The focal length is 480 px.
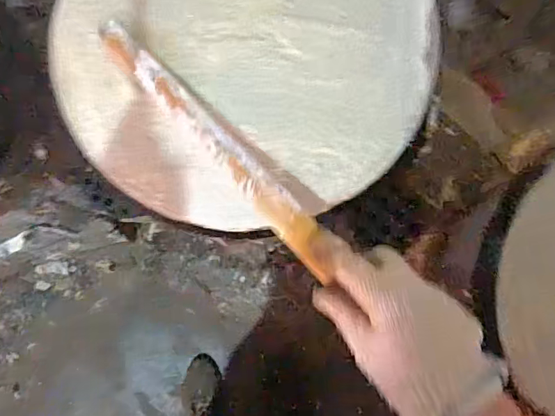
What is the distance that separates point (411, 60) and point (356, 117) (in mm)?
80

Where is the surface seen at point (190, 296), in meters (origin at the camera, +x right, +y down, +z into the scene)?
(-0.245, 0.246, 1.334)

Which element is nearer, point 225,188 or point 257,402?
point 225,188

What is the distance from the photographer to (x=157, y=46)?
468 millimetres

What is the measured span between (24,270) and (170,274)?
407 millimetres

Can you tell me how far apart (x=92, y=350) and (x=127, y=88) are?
3.566 ft

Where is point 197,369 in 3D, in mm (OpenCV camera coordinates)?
(-219, 436, 1300)

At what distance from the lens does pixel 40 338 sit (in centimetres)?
131.2

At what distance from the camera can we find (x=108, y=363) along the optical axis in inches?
52.35

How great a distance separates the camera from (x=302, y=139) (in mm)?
472

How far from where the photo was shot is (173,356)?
1.318m

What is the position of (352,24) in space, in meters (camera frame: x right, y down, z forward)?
(0.073, -0.182, 0.483)

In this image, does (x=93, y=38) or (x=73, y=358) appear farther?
(x=73, y=358)

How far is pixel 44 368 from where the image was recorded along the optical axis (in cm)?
131.0

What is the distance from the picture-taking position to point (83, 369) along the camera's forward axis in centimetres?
133.0

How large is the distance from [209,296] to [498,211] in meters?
0.951

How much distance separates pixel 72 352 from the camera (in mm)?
1326

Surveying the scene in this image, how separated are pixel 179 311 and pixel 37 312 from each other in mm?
407

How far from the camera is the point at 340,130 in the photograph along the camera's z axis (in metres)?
0.470

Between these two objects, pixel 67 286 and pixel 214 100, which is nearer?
pixel 214 100

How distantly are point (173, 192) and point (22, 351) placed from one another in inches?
44.18
